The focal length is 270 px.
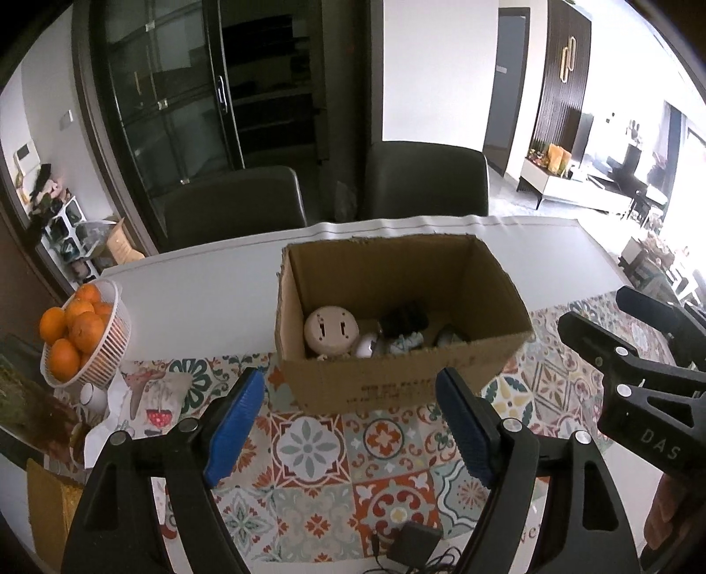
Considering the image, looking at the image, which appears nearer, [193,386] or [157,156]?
[193,386]

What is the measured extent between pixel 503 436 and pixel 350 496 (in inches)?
10.44

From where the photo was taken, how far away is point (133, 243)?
1.33 metres

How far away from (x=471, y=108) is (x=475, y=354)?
4.742 feet

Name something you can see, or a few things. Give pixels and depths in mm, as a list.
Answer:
- open cardboard box (397, 380): 243 mm
- printed cloth bag (155, 398): 270 mm

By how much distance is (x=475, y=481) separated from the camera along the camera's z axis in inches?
9.92

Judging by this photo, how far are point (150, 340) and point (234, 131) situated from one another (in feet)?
3.90

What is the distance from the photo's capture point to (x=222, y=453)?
70mm

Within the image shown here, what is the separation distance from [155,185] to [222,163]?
1.568 feet

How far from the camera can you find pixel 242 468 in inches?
10.66

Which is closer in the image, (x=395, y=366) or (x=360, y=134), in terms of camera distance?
(x=395, y=366)

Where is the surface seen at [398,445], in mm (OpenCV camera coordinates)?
(58, 176, 292)

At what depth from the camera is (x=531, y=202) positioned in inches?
84.87

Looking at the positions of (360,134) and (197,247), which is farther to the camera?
(360,134)

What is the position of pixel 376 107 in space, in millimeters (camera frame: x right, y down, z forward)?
(123, -904, 1033)

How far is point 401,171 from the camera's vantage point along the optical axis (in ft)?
2.26

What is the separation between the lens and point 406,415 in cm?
31.8

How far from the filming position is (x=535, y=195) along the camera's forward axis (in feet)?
7.34
